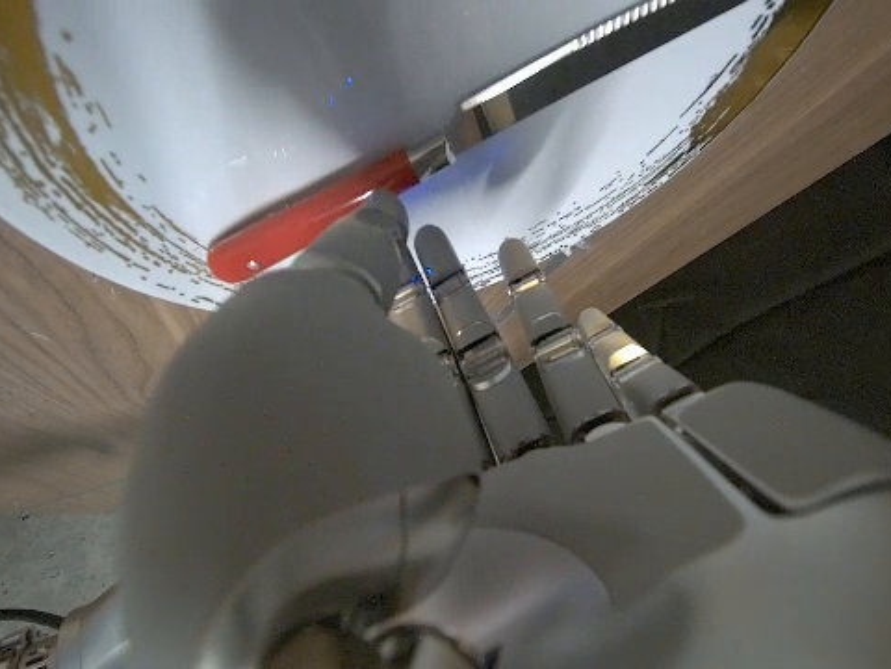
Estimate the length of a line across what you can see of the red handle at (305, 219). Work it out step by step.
Actual size: about 8.5 cm
Edge pixels: (212, 271), (409, 163)
Size in pixels = sqrt((409 - 212)^2 + (271 - 163)^2) = 225 px
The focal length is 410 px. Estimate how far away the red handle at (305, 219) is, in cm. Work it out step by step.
Depth = focal length * actual size / size in pixels = 410 * 8.5 / 225 = 15.5 cm
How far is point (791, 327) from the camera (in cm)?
43.1
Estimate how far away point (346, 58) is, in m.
0.111
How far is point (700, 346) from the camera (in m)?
0.526
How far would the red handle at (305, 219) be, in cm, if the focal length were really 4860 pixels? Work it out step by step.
Depth = focal length * actual size / size in pixels = 4860 * 8.5 / 225 = 183.6 cm
